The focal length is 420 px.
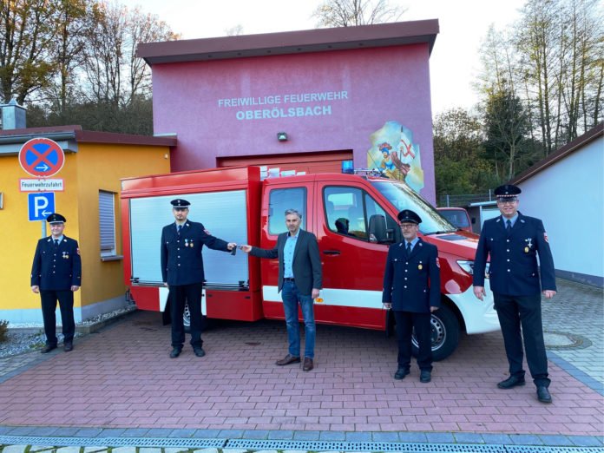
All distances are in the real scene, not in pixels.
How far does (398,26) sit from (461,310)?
27.1 feet

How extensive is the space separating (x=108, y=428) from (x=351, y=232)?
3422mm

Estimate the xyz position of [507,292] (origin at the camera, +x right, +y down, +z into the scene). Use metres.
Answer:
(2.05, 0.65, 4.21)

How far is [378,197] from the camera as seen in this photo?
5375 mm

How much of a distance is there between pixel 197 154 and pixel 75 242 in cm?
549

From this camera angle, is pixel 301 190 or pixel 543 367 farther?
pixel 301 190

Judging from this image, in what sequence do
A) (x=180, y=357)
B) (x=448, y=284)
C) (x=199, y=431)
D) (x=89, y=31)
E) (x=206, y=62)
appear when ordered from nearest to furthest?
(x=199, y=431), (x=448, y=284), (x=180, y=357), (x=206, y=62), (x=89, y=31)

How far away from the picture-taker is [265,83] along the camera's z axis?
37.3ft

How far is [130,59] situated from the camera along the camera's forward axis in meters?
26.6

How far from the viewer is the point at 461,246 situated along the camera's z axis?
16.2 ft

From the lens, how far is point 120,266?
29.0ft

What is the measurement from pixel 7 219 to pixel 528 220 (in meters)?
8.49

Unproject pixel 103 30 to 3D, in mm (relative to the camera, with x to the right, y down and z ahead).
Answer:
(-12112, -11953, 25750)

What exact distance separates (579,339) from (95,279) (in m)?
8.21

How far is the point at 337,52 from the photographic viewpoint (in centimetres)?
1112

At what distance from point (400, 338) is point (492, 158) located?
27.6m

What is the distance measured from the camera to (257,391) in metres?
4.57

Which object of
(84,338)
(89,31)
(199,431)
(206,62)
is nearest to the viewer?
(199,431)

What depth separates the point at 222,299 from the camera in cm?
639

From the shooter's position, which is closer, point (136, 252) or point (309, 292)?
point (309, 292)

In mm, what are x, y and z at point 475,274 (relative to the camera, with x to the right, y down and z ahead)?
(1812, 502, 4391)

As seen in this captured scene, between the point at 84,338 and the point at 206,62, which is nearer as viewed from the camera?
the point at 84,338

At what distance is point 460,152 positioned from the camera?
30469mm
